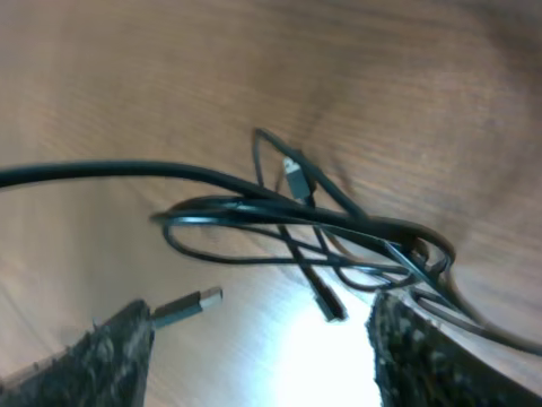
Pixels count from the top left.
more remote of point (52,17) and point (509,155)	Point (52,17).
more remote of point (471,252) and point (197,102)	Point (197,102).
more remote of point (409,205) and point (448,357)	Point (409,205).
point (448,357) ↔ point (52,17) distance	55.5 cm.
